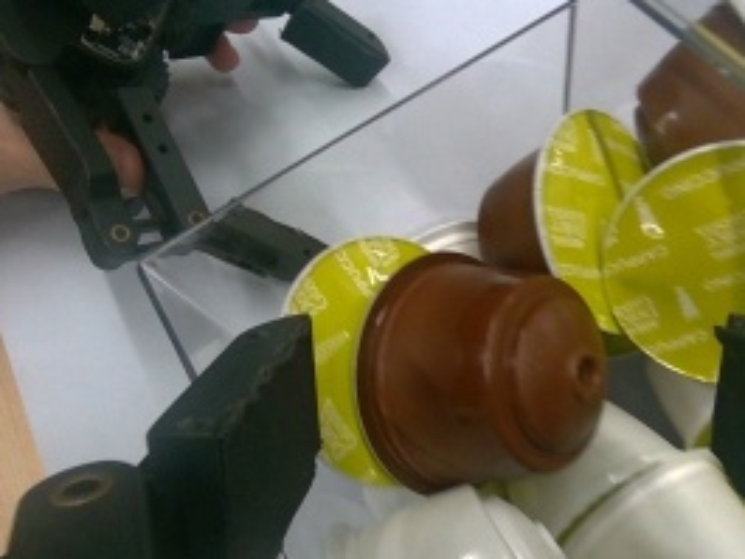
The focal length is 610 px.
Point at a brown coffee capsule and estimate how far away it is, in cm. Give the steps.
Position in the image: (482, 352)
Opposite edges: (358, 372), (605, 372)
Size in the image = 605 - 358 = 247 px
Actual size ≈ 4.6 cm
Depth = focal length · actual size / size in the image = 610 · 4.6 / 247 = 11.4 cm
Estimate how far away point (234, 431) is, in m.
0.067
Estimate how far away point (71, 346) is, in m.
0.226
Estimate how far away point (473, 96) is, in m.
0.260
